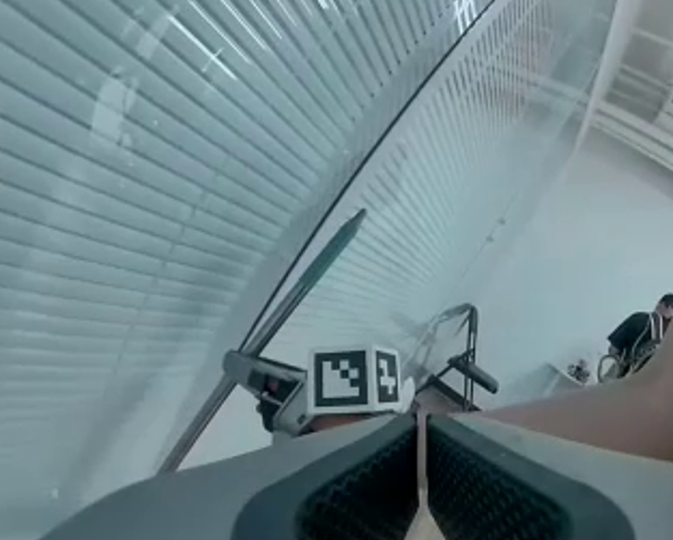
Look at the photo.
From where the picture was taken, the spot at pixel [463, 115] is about 590 millimetres away.
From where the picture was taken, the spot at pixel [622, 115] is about 1803 millimetres away.
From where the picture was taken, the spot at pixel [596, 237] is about 2051 millimetres away.
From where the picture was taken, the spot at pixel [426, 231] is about 791 millimetres away.
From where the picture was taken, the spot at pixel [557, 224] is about 2186 millimetres away.
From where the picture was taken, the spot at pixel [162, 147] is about 283 millimetres away.
